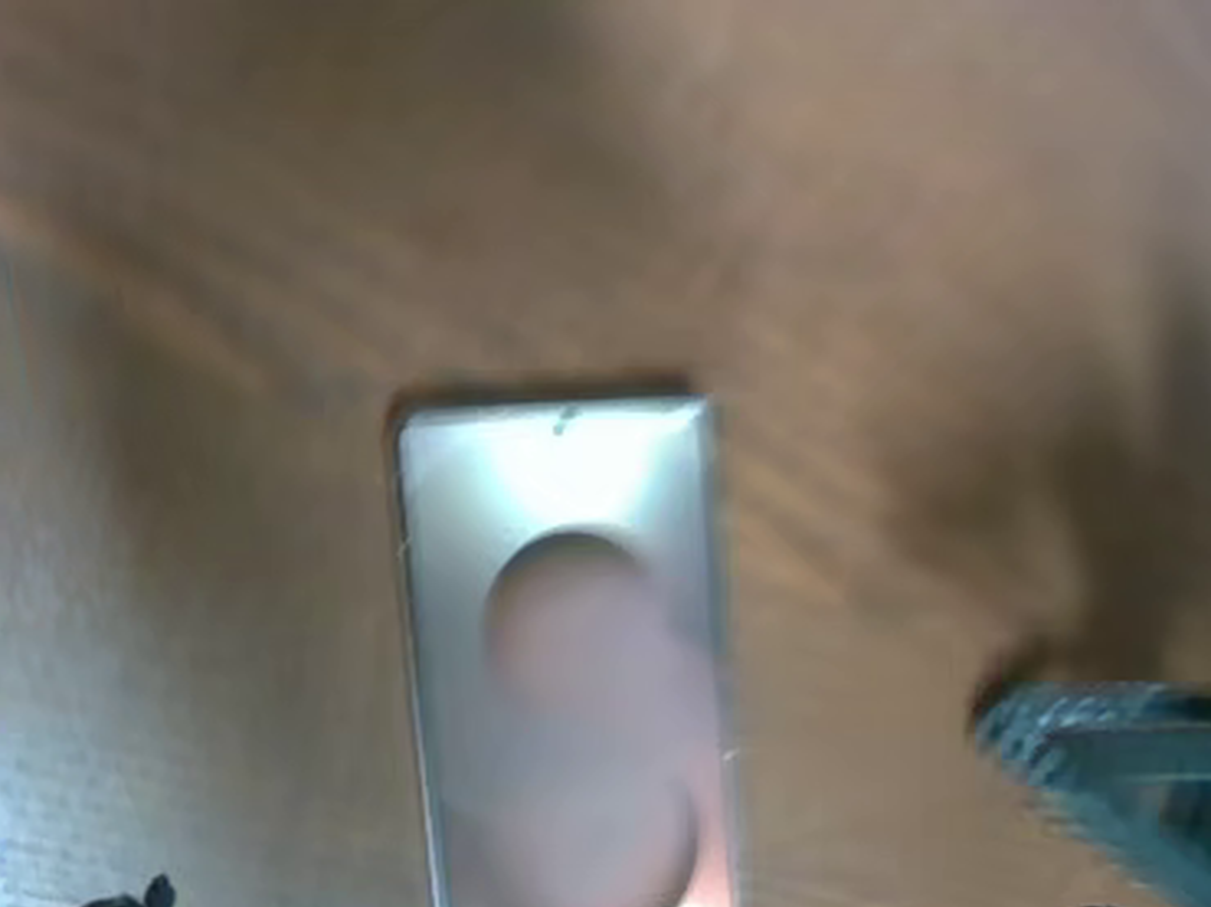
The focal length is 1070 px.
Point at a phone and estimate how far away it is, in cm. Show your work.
Location: (551, 476)
Edges: (421, 753), (728, 729)
Apparent size = √((728 - 421)² + (753 - 729)²) = 308 px
Physical size ≈ 7.6 cm
Distance from the camera = focal length × physical size / apparent size = 1070 × 7.6 / 308 = 26.4 cm
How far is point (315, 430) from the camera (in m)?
0.227
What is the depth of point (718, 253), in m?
0.268
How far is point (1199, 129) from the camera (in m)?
0.345
